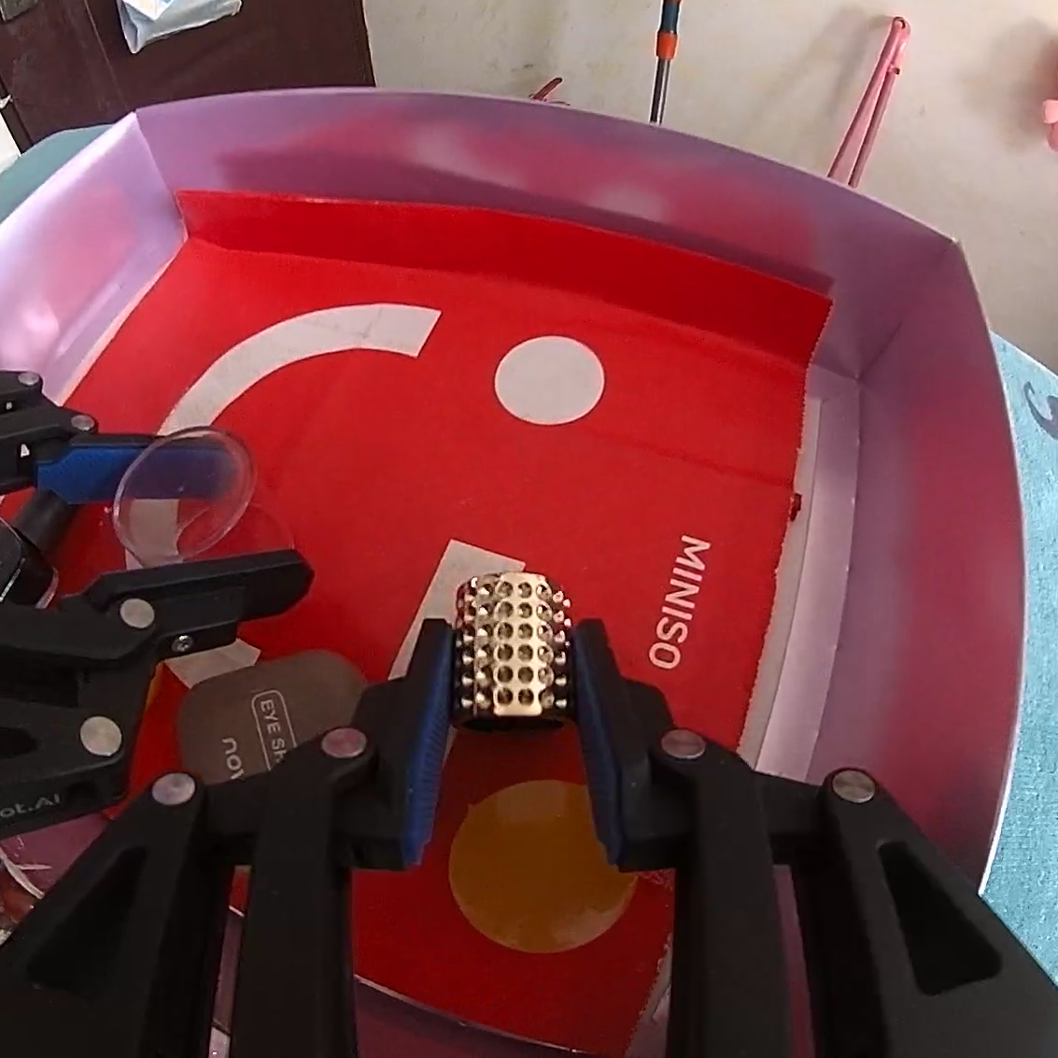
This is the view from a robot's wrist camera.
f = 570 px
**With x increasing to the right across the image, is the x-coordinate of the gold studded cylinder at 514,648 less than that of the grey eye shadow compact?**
No

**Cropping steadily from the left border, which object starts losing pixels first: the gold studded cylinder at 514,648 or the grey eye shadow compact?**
The grey eye shadow compact

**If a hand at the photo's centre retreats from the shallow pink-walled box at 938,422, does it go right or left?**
Left

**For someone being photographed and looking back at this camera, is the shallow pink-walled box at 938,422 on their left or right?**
Left

